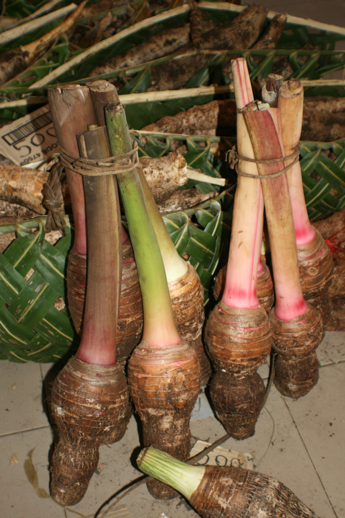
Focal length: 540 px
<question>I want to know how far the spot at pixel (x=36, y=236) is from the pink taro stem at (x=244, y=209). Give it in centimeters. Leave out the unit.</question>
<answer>29.2</answer>
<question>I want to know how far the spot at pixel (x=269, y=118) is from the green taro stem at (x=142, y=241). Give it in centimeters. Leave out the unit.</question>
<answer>21.2</answer>
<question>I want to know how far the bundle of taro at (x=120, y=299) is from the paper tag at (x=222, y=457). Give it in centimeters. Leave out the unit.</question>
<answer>31.7</answer>
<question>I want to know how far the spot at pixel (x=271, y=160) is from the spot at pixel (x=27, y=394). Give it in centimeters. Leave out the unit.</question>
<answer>58.8</answer>
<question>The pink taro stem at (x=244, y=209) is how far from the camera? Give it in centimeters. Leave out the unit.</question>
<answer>70.5</answer>
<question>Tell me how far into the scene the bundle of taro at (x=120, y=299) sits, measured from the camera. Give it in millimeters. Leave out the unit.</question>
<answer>717</answer>
